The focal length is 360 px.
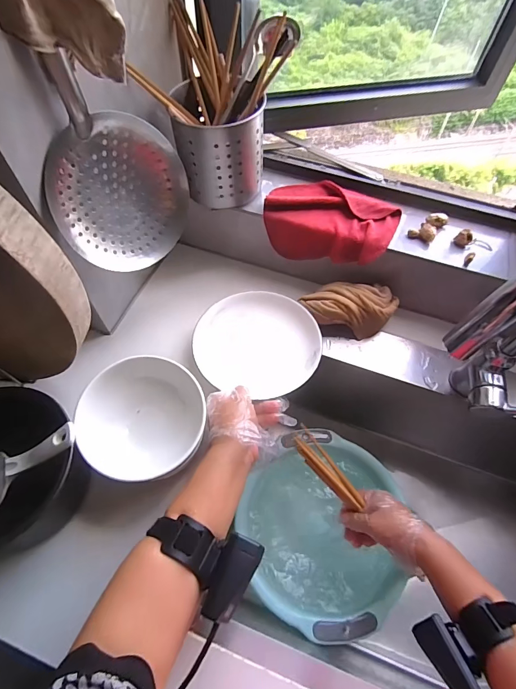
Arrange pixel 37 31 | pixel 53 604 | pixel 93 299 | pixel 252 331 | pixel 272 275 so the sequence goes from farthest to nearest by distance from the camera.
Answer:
pixel 272 275 > pixel 252 331 > pixel 93 299 > pixel 53 604 > pixel 37 31

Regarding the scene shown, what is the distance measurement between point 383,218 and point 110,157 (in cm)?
37.8

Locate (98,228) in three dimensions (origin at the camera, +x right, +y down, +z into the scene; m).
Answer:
(-0.187, -0.137, 0.426)

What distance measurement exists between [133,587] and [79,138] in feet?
1.413

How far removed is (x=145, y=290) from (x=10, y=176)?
1.017 feet

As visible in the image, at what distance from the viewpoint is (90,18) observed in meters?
0.270

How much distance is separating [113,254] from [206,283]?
237 millimetres

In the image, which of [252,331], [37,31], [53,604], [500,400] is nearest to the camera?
[37,31]

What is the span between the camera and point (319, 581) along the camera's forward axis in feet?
1.733

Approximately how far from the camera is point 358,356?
0.556m

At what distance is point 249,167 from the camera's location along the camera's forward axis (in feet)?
1.678

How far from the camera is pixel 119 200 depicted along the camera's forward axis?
1.432 feet

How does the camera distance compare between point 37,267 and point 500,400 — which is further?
point 500,400

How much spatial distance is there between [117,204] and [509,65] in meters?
0.716

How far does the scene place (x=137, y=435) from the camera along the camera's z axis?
1.418 feet

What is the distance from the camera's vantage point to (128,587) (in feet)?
0.991

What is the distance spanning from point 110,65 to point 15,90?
8.7 cm

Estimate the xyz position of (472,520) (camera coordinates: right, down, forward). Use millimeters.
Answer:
(401, 327, 674)

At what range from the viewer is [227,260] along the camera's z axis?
0.680m

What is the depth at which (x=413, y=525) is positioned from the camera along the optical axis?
42.9 centimetres

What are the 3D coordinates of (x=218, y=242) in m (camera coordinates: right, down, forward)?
(-0.067, -0.173, 0.616)

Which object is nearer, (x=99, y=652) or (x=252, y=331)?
(x=99, y=652)

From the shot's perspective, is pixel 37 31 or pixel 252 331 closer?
pixel 37 31
